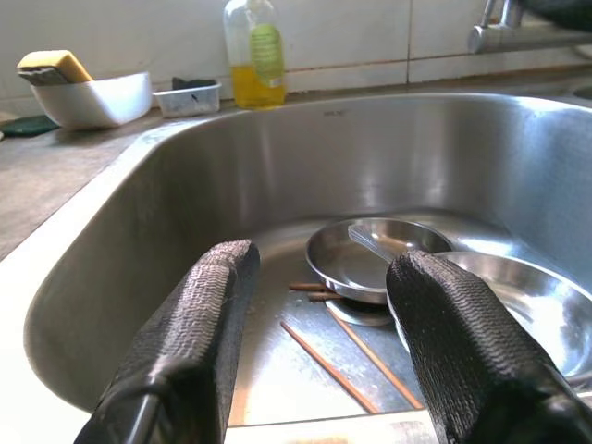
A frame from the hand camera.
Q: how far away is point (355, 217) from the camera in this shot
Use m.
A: The range from the camera to point (355, 217) is 0.563 meters.
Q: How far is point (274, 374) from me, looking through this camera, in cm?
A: The camera is separated from point (274, 374) by 36.1 centimeters.
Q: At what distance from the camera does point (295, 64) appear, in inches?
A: In this image, the depth of point (295, 64) is roughly 21.0 inches.
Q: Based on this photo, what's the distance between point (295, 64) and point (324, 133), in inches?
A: The distance of point (295, 64) from point (324, 133) is about 4.4 inches.
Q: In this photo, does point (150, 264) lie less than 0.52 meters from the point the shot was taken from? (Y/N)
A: Y.
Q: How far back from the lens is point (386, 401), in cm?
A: Seen from the camera, point (386, 401) lies at a depth of 32.9 centimeters.
